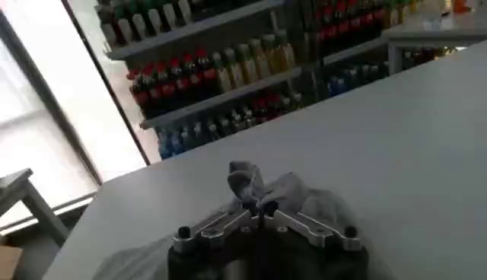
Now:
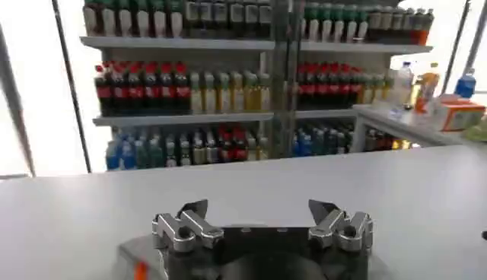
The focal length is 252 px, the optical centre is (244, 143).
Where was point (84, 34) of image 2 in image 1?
[109, 50]
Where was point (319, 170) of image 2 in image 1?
[369, 97]
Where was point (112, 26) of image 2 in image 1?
[130, 33]
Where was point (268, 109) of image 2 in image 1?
[294, 66]
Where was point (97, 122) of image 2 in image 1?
[143, 126]
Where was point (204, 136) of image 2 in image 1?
[240, 110]
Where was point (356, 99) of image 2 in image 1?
[382, 25]
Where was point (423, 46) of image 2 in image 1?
out of view
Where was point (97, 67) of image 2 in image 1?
[128, 76]
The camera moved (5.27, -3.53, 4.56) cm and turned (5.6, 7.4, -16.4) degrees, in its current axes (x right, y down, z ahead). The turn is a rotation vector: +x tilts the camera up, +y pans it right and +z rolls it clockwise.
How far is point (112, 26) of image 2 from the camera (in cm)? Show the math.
Same point in image 1: (130, 33)
Lens distortion: small
Corrected for the turn = (130, 33) rotated by (-5.6, -7.4, 16.4) degrees = (129, 23)
Shift in x = 129 - 112 = 17 px
Pixels from centre = 129 - 244 = -115 px
Depth = (focal length × move right - pixels from centre × move ahead) / shift = (252 × 5.27 - (-115) × 4.56) / 17 = (1328.04 - (-524.4)) / 17 = 1852.44 / 17 = 109.0 cm
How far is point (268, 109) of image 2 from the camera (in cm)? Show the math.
Same point in image 1: (294, 66)
Lens distortion: small
Corrected for the turn = (294, 66) rotated by (-5.6, -7.4, 16.4) degrees = (276, 105)
Shift in x = 276 - 268 = 8 px, too small to triangulate
Estimated depth ≈ 135.5 cm
